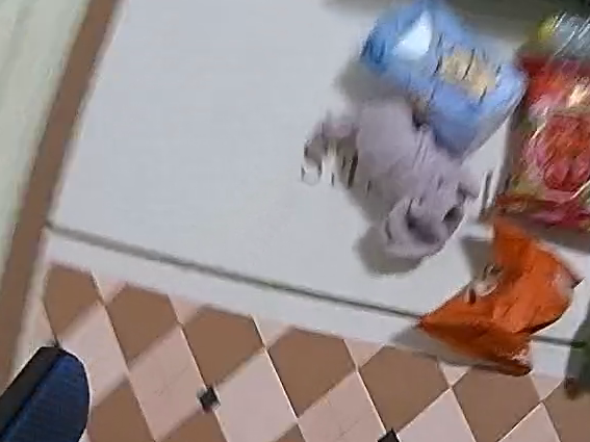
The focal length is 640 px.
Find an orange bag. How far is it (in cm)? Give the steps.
Pixel: (503, 301)
Edges: (465, 356), (547, 247)
Apparent size = sqrt((547 - 465)**2 + (356 - 247)**2) = 136 px
Actual size ~ 7.7 cm
Depth = focal length * actual size / apparent size = 640 * 7.7 / 136 = 36.2 cm
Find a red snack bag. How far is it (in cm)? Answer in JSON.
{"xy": [565, 150], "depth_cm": 36.3}
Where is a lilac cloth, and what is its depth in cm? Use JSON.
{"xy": [409, 186], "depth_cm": 36.6}
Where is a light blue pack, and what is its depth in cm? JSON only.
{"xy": [440, 72], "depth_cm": 36.8}
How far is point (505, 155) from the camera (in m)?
0.384
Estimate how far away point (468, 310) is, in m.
0.348
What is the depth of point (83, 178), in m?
0.403
